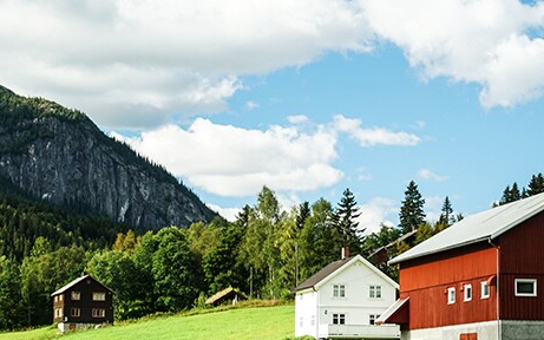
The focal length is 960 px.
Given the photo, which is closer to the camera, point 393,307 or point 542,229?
point 542,229

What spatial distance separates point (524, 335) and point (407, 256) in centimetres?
1331

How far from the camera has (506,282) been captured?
52.8m

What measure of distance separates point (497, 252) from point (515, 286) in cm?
213

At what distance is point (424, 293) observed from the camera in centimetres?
6202

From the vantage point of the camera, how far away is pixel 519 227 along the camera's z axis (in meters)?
53.6

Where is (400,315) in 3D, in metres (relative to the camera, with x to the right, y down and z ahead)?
(8.52, 9.65, 63.31)

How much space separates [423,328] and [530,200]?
10.7m

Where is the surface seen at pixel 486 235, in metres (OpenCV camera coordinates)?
(12.00, 3.66, 53.51)

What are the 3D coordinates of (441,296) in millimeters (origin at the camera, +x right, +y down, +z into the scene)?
(10580, 7900, 59550)

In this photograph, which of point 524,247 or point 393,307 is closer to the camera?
point 524,247

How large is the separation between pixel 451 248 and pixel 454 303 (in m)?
3.34

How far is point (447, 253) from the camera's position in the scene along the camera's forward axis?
59.5 m

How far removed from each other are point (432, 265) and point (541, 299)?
10000 mm

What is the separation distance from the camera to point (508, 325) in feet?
170

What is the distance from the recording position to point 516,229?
176ft

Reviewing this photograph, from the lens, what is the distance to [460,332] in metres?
56.0

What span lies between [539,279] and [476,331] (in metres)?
4.63

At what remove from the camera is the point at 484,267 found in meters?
54.6

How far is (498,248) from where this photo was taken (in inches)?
2103
